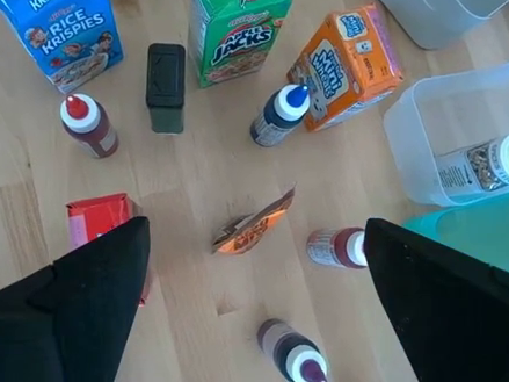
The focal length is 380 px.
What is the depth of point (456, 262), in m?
0.08
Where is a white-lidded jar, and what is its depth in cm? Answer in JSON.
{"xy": [488, 166], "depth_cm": 33.1}
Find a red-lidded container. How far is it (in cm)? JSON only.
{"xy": [334, 244], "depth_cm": 32.6}
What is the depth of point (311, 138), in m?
0.41
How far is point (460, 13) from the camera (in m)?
0.38
